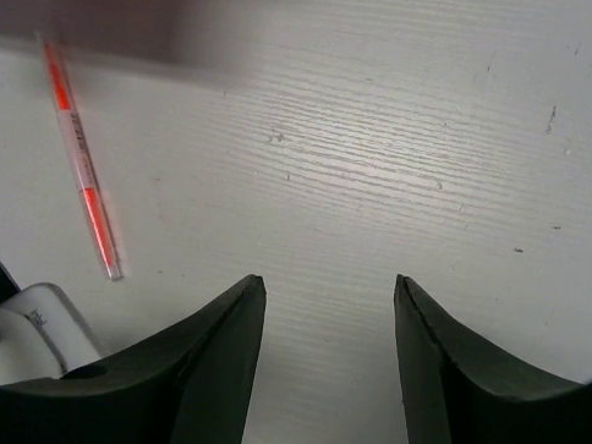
* **fingertip distance (the orange pen):** 22 centimeters
